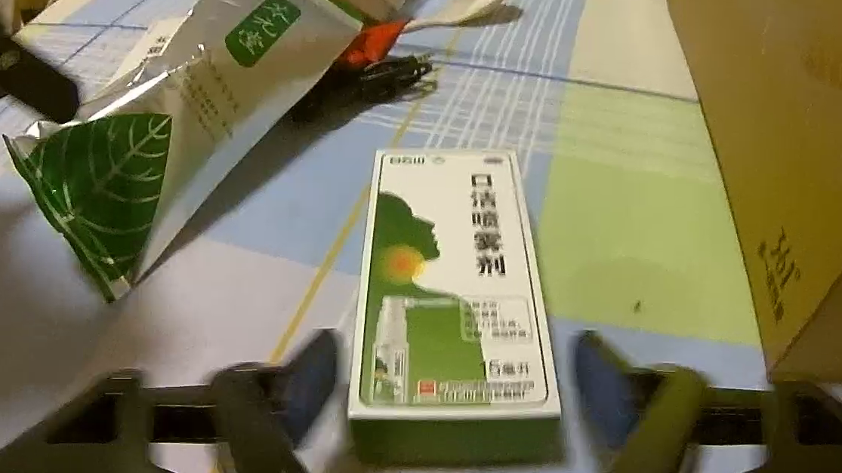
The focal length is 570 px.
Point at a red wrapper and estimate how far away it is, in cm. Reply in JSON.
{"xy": [375, 42], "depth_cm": 30.3}
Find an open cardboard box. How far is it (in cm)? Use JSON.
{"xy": [835, 136], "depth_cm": 14.3}
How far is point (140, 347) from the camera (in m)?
0.18
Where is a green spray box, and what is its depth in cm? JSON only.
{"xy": [453, 287], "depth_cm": 16.4}
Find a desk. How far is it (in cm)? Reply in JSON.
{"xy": [609, 136], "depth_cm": 27.9}
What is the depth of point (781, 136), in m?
0.18
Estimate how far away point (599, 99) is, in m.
0.30
